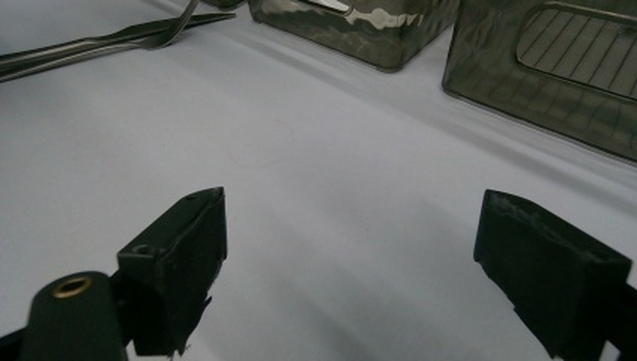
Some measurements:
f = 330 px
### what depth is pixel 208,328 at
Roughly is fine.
~13 centimeters.

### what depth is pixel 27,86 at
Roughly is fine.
~25 centimeters.

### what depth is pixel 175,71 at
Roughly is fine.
~25 centimeters.

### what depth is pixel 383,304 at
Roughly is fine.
~13 centimeters.

